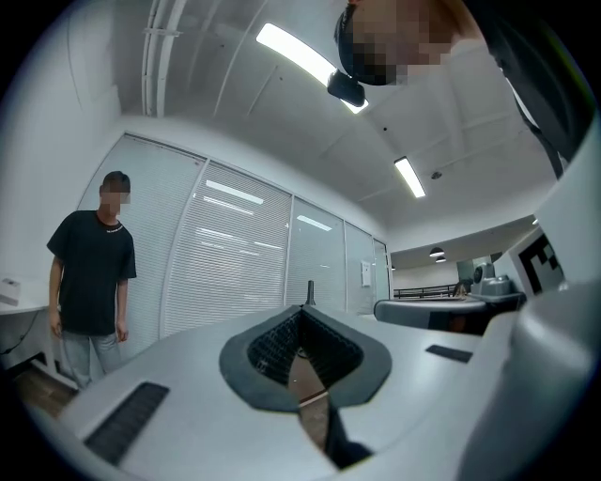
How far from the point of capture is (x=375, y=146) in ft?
6.994

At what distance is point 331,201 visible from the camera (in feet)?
7.478

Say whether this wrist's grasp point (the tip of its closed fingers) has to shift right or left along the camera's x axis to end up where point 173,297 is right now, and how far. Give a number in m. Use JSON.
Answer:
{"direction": "left", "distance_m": 0.979}

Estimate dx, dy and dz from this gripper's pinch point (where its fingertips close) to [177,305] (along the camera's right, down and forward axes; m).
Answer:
(-0.946, 0.462, 0.715)

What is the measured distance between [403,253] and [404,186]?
1872 mm

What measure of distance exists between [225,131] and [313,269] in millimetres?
1993

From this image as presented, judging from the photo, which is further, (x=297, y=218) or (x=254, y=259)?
(x=297, y=218)

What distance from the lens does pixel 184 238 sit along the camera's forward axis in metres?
0.969

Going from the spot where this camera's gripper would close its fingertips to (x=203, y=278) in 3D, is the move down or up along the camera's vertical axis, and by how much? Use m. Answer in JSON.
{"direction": "down", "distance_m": 0.270}

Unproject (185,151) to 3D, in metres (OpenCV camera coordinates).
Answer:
(-1.138, -0.862, 1.041)

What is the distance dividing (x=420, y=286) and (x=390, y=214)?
317.6cm

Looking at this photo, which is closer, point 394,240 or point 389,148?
point 389,148

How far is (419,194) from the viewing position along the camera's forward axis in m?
2.108

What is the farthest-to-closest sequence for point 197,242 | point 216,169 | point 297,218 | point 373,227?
point 373,227, point 297,218, point 216,169, point 197,242

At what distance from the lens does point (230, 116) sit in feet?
4.684

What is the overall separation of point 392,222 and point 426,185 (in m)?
1.329

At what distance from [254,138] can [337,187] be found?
64.21 inches

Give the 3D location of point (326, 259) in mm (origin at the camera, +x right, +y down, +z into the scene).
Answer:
(345, 283, 1863)

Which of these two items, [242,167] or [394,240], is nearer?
[242,167]

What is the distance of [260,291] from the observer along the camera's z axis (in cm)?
126.0

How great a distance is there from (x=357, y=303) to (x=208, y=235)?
7.351ft

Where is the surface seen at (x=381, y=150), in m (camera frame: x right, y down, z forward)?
(1.518, -1.647, 2.191)

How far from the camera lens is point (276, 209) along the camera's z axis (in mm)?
1583

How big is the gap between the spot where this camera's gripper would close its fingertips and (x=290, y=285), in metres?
1.412

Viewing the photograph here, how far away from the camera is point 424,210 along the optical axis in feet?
9.668

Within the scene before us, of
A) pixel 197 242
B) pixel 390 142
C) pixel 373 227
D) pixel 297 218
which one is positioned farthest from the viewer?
pixel 373 227

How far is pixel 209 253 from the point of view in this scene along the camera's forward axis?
1.074 metres
